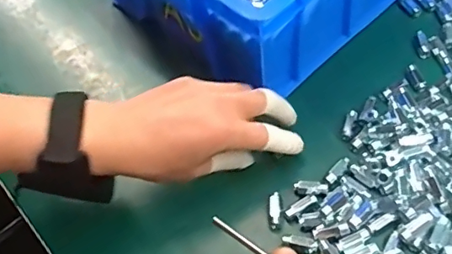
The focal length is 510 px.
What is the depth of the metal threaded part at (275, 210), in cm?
41.2
